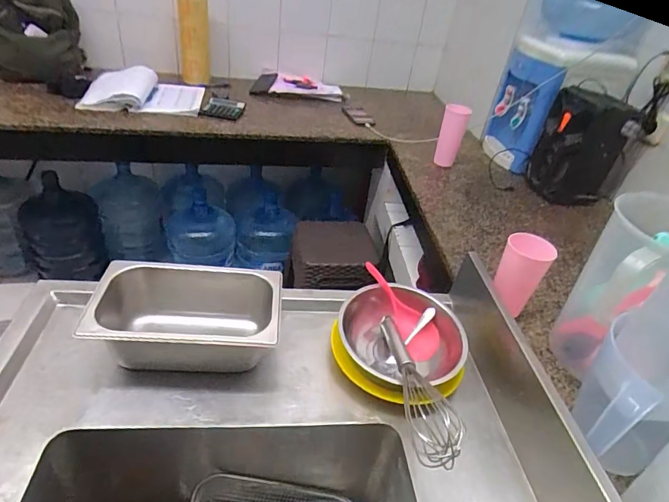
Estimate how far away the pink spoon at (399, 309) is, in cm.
74.2
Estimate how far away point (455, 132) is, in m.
1.29
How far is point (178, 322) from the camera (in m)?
0.60
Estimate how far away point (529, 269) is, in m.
0.73
